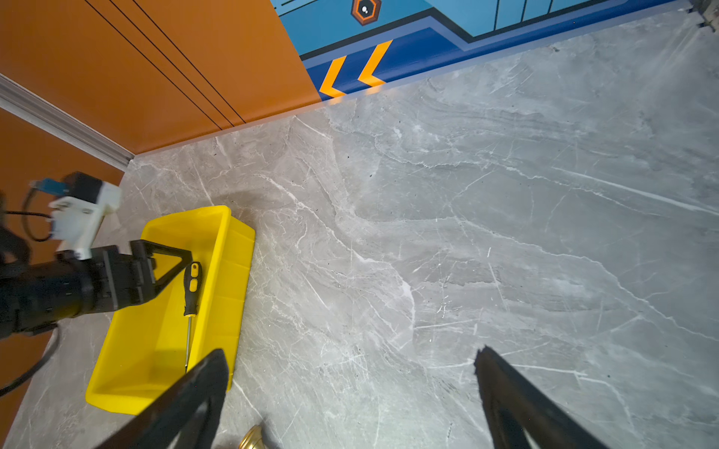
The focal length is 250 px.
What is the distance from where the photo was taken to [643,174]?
27.4 centimetres

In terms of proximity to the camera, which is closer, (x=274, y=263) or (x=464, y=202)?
(x=464, y=202)

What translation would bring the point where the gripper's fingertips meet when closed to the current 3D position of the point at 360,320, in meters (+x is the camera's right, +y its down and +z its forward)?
(0.013, 0.071, 0.223)

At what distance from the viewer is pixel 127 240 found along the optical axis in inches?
21.65

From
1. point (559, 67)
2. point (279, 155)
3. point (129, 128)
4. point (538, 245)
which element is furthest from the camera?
point (129, 128)

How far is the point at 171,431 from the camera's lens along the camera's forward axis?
2.61 inches

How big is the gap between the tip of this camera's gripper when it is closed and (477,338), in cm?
23.3

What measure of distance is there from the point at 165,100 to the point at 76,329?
47.3cm

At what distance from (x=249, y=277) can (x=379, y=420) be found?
0.258 m

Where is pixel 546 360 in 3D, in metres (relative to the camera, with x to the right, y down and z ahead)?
(0.189, 0.130, 0.244)

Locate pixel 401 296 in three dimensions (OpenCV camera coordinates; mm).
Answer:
(62, 91, 312)

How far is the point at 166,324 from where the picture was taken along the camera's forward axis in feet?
1.364

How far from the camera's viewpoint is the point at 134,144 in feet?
2.255

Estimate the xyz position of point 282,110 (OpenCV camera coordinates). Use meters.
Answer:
(-0.153, -0.225, 0.564)

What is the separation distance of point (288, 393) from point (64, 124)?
2.588ft

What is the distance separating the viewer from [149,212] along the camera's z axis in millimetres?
559

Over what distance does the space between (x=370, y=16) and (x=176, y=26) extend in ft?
1.060

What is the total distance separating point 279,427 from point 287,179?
13.34 inches

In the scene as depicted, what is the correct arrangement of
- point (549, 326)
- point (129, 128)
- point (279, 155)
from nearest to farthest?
point (549, 326), point (279, 155), point (129, 128)

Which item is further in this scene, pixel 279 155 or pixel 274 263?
pixel 279 155

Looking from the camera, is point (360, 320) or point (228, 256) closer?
point (360, 320)

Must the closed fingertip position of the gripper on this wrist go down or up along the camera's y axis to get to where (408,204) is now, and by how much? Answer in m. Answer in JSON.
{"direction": "up", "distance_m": 0.068}

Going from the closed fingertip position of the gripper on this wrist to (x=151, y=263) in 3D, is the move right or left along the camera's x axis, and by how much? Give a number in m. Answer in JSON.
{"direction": "left", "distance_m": 0.230}

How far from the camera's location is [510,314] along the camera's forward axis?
0.877 feet

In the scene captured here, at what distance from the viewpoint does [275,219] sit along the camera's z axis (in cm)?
42.8

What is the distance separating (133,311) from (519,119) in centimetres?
62.0

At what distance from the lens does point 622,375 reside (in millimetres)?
223
